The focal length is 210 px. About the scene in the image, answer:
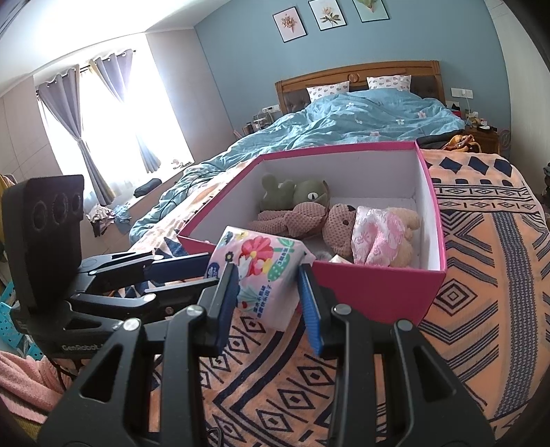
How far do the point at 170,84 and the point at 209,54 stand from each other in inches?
28.88

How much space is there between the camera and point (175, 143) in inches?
89.42

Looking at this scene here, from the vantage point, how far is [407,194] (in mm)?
315

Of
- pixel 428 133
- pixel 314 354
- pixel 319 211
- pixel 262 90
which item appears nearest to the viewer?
pixel 314 354

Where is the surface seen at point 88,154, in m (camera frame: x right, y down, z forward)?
(-1.781, -0.647, 1.381)

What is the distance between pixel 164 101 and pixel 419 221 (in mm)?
2714

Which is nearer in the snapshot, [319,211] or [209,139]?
[319,211]

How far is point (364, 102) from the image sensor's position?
132.4cm

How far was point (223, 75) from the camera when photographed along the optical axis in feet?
7.369

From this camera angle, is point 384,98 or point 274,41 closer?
point 384,98

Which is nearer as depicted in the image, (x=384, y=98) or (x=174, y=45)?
(x=384, y=98)

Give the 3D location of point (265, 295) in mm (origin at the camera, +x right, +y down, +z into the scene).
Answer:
(-5, 41, 117)

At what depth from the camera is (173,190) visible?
1092 mm

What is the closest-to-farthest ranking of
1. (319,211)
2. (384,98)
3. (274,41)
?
(319,211)
(384,98)
(274,41)

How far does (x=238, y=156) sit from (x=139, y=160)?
1.493 meters

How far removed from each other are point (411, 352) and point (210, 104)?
2978 millimetres

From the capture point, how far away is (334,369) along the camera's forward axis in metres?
0.171

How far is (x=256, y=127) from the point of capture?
91.92 inches

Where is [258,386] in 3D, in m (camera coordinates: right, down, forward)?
(-0.015, 0.170, 0.175)

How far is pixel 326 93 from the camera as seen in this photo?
65.17 inches

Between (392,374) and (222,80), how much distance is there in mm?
3058

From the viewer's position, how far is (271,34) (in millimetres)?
1632

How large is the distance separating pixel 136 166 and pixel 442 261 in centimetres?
255.8
